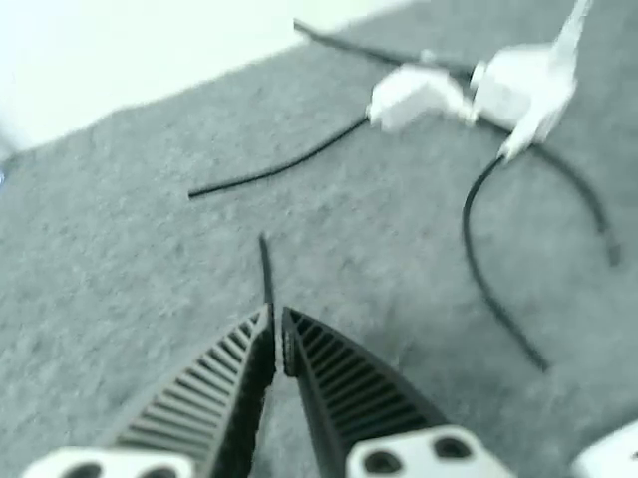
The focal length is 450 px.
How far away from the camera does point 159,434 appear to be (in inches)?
3.24

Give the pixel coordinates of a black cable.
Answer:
(266, 270)

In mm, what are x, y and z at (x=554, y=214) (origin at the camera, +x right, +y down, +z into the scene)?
(115, -11, 215)

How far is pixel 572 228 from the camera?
0.691 feet

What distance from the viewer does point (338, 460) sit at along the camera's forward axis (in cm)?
7.7

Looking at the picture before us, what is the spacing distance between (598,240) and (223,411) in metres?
0.194

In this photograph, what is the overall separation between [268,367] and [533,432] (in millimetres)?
117

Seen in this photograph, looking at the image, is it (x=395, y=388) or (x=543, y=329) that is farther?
(x=543, y=329)

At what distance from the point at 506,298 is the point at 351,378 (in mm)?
130

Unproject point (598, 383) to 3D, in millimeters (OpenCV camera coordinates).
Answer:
(115, 58, 180)

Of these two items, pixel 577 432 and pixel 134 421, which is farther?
pixel 577 432

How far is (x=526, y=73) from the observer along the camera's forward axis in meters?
0.246

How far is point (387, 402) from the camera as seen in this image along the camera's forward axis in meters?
0.089

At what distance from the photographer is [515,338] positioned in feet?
0.631

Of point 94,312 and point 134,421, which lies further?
point 94,312

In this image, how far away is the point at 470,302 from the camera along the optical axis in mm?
202

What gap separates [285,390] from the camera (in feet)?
0.650

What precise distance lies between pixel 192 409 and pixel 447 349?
13.4 centimetres
